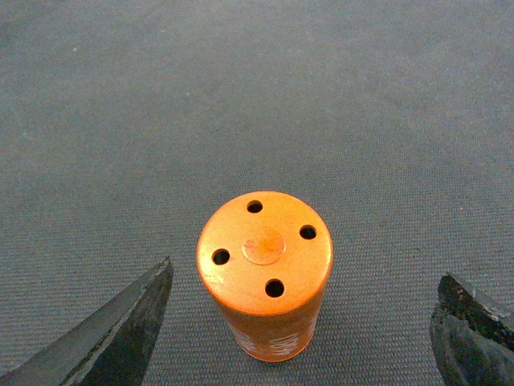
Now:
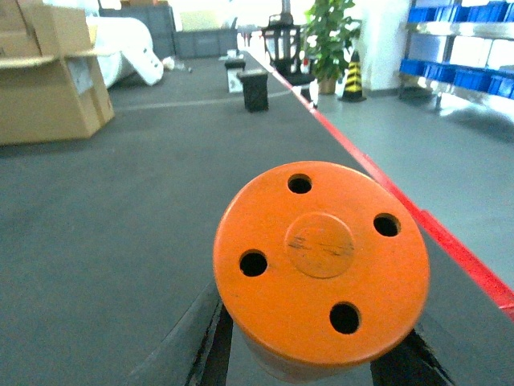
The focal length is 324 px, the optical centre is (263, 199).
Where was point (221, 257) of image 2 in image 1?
moved
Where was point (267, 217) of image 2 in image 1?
moved
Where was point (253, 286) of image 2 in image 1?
moved
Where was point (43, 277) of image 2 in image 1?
[45, 123]
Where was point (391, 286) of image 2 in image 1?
moved
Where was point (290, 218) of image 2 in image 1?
moved
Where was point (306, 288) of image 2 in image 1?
moved
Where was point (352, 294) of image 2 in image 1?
moved
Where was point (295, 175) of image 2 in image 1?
moved
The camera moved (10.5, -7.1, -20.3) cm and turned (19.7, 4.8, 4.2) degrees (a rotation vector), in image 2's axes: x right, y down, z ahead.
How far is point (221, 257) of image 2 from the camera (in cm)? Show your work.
Match in image 1: it moved, so can't triangulate
Depth: about 6.6 cm
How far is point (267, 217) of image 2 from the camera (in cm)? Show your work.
Match in image 1: it moved, so can't triangulate
Depth: about 6.8 cm
